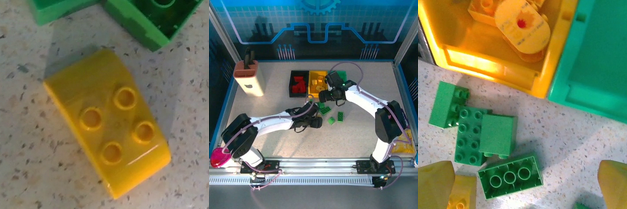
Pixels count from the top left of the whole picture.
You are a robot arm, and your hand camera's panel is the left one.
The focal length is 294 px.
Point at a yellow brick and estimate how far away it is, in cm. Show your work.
Pixel: (107, 122)
Opposite edges: (76, 61), (147, 178)
Size in pixels = sqrt((147 - 76)^2 + (178 - 61)^2) = 137 px
Real size: about 6.0 cm
Depth = focal length * real size / size in pixels = 294 * 6.0 / 137 = 12.9 cm
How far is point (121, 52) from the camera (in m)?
0.141
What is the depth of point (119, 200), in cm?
14.1
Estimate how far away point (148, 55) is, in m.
0.144
